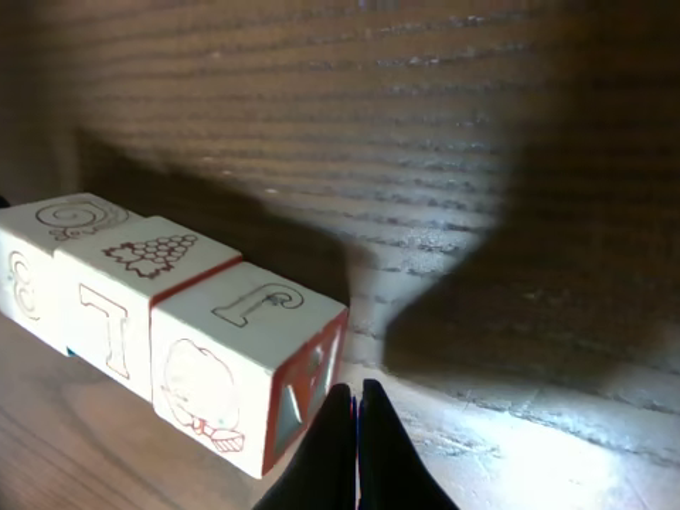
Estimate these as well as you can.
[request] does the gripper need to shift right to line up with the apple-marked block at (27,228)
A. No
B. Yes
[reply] A
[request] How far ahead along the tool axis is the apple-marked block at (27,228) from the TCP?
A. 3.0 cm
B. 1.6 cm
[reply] A
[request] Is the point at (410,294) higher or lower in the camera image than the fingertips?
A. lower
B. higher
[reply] B
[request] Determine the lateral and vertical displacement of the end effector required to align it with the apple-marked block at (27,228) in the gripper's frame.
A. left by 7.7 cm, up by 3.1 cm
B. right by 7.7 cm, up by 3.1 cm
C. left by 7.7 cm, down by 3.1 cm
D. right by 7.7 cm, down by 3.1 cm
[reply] A
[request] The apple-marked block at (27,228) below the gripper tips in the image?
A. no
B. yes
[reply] A
